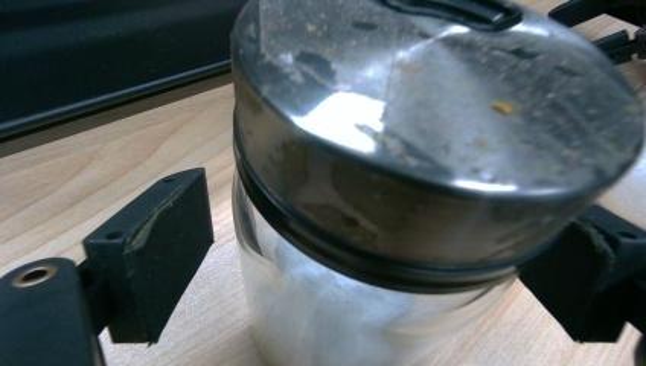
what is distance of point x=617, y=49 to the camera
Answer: 32.4cm
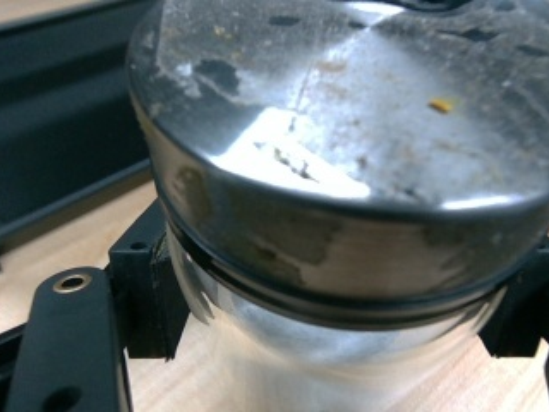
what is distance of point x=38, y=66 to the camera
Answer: 24.0cm
